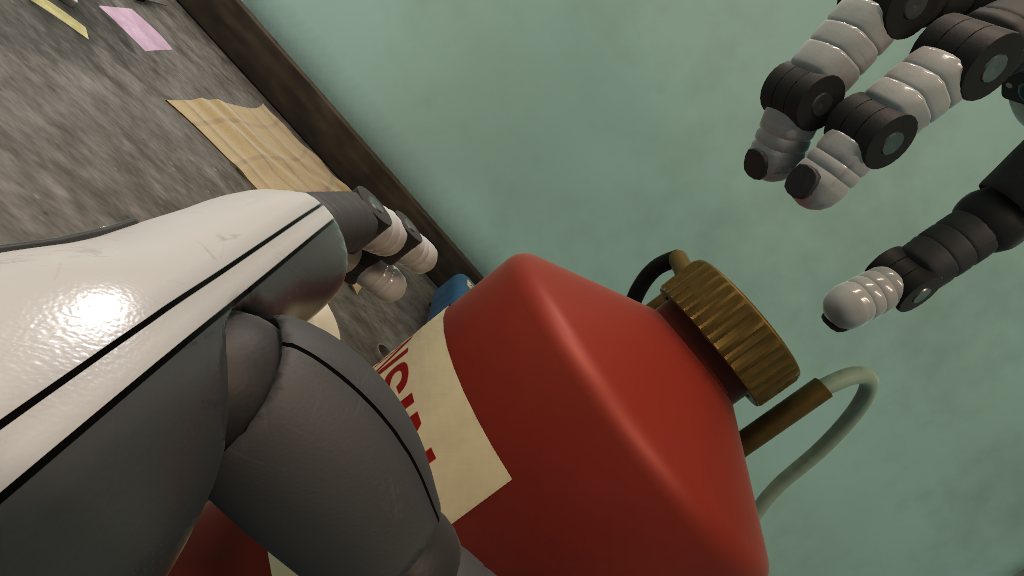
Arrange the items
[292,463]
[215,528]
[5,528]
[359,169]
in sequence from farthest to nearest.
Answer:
1. [359,169]
2. [215,528]
3. [292,463]
4. [5,528]

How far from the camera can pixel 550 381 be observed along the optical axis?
0.134m

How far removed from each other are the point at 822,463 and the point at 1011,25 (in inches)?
34.37

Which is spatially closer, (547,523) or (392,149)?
(547,523)

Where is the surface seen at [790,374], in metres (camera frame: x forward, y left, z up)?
(0.163, -0.081, -0.025)

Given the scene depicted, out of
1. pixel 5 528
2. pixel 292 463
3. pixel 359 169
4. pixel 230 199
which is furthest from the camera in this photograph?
pixel 359 169

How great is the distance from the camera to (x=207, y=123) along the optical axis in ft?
1.438

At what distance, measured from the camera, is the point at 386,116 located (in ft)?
2.182

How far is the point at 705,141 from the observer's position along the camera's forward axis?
0.699 meters

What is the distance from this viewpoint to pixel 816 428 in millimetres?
836

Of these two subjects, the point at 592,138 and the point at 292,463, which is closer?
the point at 292,463

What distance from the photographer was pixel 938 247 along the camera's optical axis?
0.191 metres

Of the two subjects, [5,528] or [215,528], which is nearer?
[5,528]

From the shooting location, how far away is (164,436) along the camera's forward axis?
6.1 cm

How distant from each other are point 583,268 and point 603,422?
0.617 meters

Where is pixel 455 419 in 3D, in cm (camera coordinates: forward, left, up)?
(14.1, 1.4, -3.3)

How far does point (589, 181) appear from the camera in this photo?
2.310 feet

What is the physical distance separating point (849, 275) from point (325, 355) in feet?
2.748

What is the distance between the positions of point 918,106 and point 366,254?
16.8cm

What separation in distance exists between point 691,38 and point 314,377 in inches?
27.52

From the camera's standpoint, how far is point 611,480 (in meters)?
0.126

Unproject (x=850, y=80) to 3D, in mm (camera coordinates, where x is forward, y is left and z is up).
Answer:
(145, -87, 53)

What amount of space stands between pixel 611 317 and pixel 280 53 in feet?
1.927
